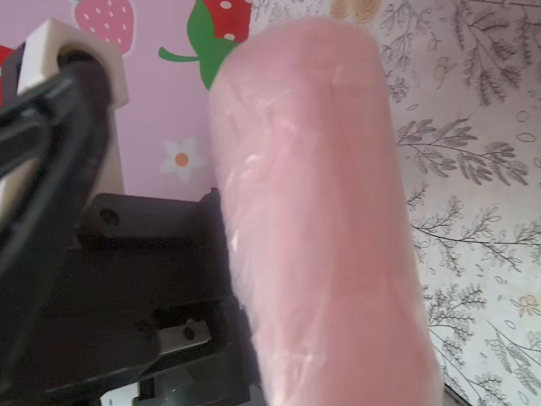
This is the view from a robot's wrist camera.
Question: the camera and the point at [484, 96] less than 50 cm apart? Answer yes or no.
Answer: yes

Question: the camera and the point at [518, 253] less than 11 cm apart? Answer yes or no.
Answer: no

Question: the camera and the point at [538, 362] less than 40 cm apart? Answer yes or no.
Answer: yes

Question: the camera and the point at [514, 157] less than 10 cm apart? Answer yes or no.
Answer: no

